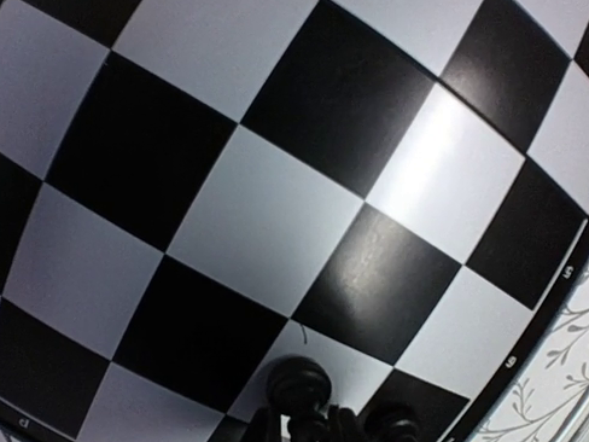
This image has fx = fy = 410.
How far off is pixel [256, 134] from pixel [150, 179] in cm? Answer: Roughly 2.4 cm
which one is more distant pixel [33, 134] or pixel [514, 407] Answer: Pixel [514, 407]
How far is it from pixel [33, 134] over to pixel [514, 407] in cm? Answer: Roughly 17.6 cm
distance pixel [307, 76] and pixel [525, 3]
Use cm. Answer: Roughly 6.2 cm
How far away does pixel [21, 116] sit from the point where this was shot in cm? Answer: Roughly 7.4 cm
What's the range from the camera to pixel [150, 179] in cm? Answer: Roughly 8.1 cm
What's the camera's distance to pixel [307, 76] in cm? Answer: Roughly 8.1 cm
